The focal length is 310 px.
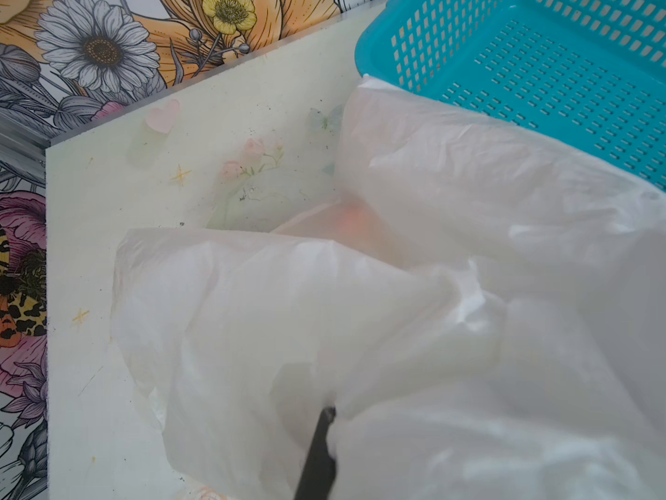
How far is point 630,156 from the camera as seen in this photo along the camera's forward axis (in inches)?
11.80

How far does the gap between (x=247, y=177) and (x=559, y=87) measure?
35.9cm

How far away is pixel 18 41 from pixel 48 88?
6.5cm

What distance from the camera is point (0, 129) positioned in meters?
0.44

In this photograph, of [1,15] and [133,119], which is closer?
[1,15]

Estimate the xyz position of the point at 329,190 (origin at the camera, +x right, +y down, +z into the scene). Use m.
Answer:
(-0.004, -0.064, 0.361)

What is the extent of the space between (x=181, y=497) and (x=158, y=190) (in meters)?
0.32

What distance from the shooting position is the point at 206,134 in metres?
0.42

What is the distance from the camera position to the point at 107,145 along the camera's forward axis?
44.5 centimetres

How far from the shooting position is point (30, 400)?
0.40m

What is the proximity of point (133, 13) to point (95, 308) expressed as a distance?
331mm

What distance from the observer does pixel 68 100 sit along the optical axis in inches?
17.78

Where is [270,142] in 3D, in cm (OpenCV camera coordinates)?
(-7.7, -12.5, 39.3)

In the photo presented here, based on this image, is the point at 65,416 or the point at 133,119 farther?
the point at 133,119

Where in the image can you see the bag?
(533, 317)

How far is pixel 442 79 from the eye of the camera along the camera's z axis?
356 millimetres

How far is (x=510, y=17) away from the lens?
35.7 centimetres

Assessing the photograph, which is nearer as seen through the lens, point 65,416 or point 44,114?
point 65,416
